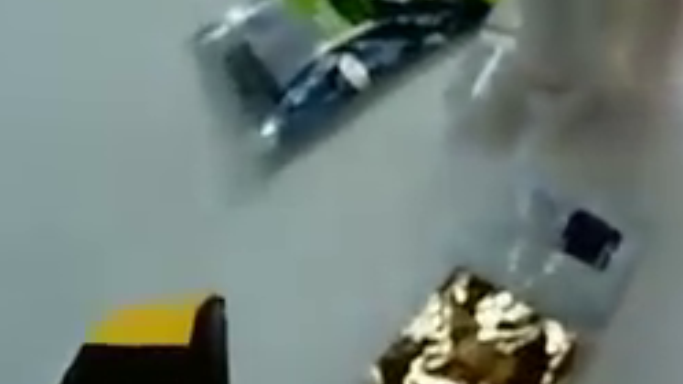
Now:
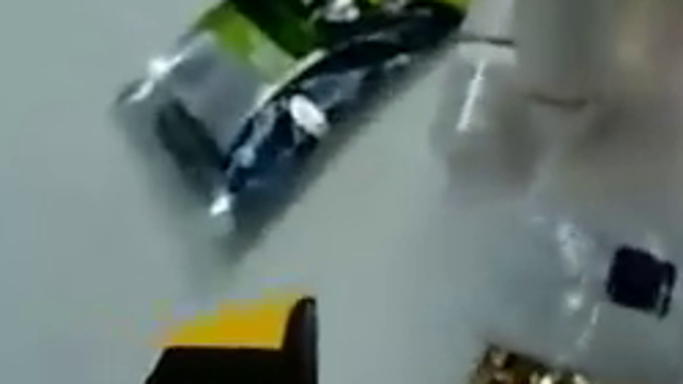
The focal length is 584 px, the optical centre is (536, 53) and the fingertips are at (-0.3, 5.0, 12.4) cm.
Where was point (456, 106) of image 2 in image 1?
[472, 79]
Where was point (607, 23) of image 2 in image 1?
[588, 31]
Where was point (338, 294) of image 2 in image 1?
[351, 211]
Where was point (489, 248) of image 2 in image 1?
[479, 195]
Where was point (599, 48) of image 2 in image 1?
[579, 49]
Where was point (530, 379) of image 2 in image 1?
[482, 301]
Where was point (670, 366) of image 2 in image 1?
[599, 310]
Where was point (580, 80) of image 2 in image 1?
[561, 73]
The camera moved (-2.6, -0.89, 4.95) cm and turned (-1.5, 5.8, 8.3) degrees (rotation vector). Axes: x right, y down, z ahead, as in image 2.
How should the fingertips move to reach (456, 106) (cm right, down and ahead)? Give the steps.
Same point in image 1: (472, 79)
Lens distortion: small
Corrected for the turn = (472, 79) rotated by (1.5, -5.8, -8.3) degrees = (415, 77)
Shift in x = 415 − 456 = -41 px
Pixels from centre = 415 − 536 = -121 px
Depth = (focal length × move right − pixels from centre × move ahead) / shift = (584 × (-2.6) − (-121) × 4.95) / (-41) = (-1518.4 − (-598.95)) / (-41) = -919.45 / (-41) = 22.4 cm
Right of the camera = (x − centre x) × depth / focal length = (456 − 536) × 22.4 / 584 = -3.1 cm
Down from the camera = (y − centre y) × depth / focal length = (106 − 53) × 22.4 / 584 = 2.0 cm
Offset = (right, down, depth) − fingertips = (-3.1, 2.0, 22.4) − (-0.3, 5.0, 12.4) = (-2.8, -3.0, 10.0) cm
Would the fingertips close on that exact spot? no
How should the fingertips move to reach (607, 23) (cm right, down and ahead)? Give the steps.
Same point in image 1: (588, 31)
Lens distortion: small
Corrected for the turn = (588, 31) rotated by (1.5, -5.8, -8.3) degrees = (524, 13)
Shift in x = 524 − 607 = -83 px
Pixels from centre = 524 − 536 = -12 px
Depth = (focal length × move right − pixels from centre × move ahead) / shift = (584 × (-2.6) − (-12) × 4.95) / (-83) = (-1518.4 − (-59.4)) / (-83) = -1459 / (-83) = 17.6 cm
Right of the camera = (x − centre x) × depth / focal length = (607 − 536) × 17.6 / 584 = 2.1 cm
Down from the camera = (y − centre y) × depth / focal length = (23 − 53) × 17.6 / 584 = -0.9 cm
Offset = (right, down, depth) − fingertips = (2.1, -0.9, 17.6) − (-0.3, 5.0, 12.4) = (2.4, -5.9, 5.2) cm
Would the fingertips close on that exact spot? no
